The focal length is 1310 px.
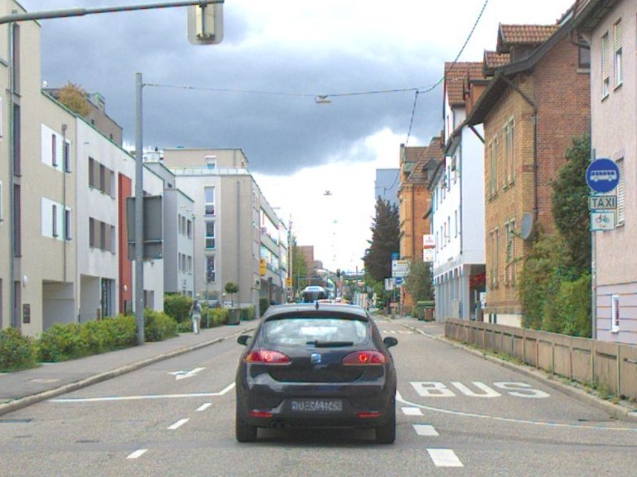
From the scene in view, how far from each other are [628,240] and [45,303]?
37.8 metres

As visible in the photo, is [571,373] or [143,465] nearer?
[143,465]

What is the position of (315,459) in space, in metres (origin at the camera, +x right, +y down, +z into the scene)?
(-0.03, 2.01, 12.44)

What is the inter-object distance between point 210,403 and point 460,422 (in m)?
5.15

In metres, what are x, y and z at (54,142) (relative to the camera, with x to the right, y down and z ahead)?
(-11.08, -3.83, 56.03)

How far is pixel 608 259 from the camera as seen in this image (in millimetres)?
29551

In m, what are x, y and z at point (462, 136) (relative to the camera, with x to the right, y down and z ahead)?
(7.10, -4.79, 64.47)

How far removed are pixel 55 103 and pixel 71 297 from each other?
888 centimetres

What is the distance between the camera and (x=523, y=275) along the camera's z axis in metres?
42.3

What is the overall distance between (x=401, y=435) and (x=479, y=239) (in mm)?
50836

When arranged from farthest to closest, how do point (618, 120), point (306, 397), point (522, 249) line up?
1. point (522, 249)
2. point (618, 120)
3. point (306, 397)

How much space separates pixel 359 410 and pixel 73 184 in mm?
48073

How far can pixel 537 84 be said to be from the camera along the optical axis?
4320cm

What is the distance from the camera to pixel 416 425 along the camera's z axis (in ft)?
53.5

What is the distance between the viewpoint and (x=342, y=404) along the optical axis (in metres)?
13.1

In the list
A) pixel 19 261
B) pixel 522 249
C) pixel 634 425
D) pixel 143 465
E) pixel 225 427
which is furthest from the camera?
pixel 19 261

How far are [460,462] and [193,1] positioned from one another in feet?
31.6

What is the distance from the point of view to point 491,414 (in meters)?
18.2

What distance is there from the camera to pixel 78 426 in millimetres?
16897

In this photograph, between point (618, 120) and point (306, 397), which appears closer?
point (306, 397)

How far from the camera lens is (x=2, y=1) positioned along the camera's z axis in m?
48.6

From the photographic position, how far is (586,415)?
18663 mm

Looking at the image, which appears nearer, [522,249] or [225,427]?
[225,427]
